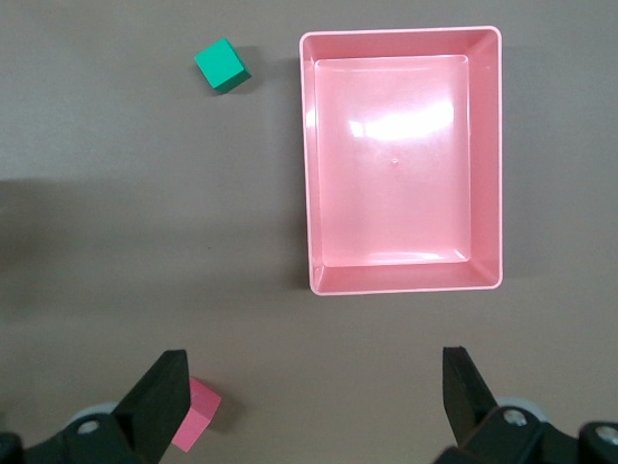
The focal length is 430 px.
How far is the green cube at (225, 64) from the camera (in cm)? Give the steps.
True size ≈ 5.0 cm
Edge pixels: (206, 77), (238, 56)
Size in the image = √((238 - 206)² + (77 - 56)²) = 38 px
Depth = focal length · true size / size in the image = 430 · 5.0 / 38 = 56.6 cm
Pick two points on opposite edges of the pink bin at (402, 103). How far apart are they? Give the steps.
True size ≈ 33.1 cm
Edge pixels: (400, 30), (408, 291)
Size in the image = √((408 - 400)² + (291 - 30)²) = 261 px
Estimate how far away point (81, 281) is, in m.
0.643
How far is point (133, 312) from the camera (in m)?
0.648
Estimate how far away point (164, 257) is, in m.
0.639
